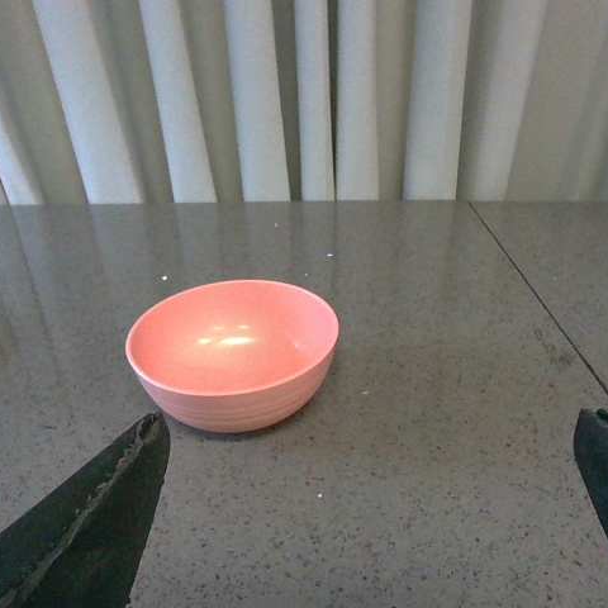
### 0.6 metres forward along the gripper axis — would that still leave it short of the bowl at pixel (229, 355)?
nope

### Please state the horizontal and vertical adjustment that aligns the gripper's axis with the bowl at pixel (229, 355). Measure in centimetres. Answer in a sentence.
Aligning the claw with the bowl at pixel (229, 355) in the tool frame takes 7.5 centimetres left and 15.4 centimetres down.

